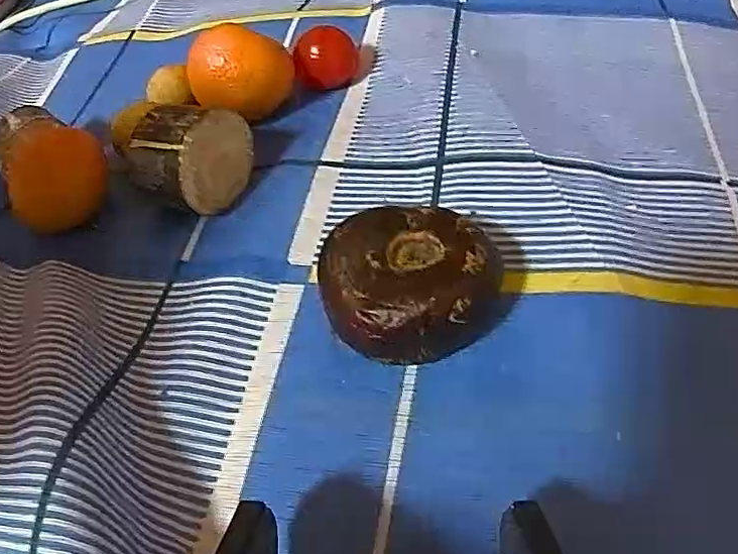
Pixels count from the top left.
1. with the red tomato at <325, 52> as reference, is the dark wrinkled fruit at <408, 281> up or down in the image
down
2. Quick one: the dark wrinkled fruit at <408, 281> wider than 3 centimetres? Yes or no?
yes
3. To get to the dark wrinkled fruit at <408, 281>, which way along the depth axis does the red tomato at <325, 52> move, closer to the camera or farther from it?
closer
